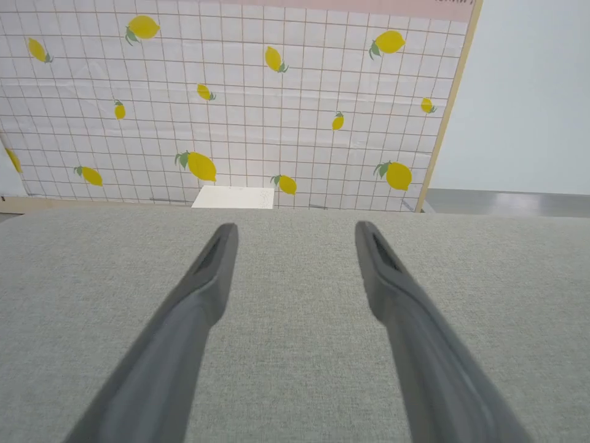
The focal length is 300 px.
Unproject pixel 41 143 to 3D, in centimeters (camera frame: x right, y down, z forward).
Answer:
(-73.1, -22.6, 81.2)

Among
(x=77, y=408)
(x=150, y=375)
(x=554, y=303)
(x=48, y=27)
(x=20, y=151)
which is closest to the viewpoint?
(x=150, y=375)

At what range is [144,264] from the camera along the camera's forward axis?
11.41 inches

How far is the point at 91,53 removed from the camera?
27.26 inches

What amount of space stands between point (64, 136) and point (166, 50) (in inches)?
15.70

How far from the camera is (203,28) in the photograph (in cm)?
67.5

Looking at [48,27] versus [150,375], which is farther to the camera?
[48,27]

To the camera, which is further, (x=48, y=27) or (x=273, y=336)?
(x=48, y=27)

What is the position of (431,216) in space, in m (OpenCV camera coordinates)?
(0.191, -0.008, 0.424)

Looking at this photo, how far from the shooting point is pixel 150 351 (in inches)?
2.41

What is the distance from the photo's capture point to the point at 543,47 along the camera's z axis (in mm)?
877

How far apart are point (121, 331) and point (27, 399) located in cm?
6.6

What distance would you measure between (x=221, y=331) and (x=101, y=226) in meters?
0.23

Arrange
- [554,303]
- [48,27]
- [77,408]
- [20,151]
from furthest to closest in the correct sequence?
1. [20,151]
2. [48,27]
3. [554,303]
4. [77,408]

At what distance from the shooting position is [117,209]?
39.2 cm

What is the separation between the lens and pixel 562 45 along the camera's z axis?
0.87 meters

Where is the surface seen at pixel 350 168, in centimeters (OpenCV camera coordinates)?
(16.5, -15.7, 88.9)

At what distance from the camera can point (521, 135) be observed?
3.393ft

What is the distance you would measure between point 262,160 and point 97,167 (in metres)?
0.49

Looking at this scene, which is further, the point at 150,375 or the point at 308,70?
the point at 308,70

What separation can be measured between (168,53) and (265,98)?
10.14 inches

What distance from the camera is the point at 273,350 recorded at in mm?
220

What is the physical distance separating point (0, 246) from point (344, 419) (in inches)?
15.54
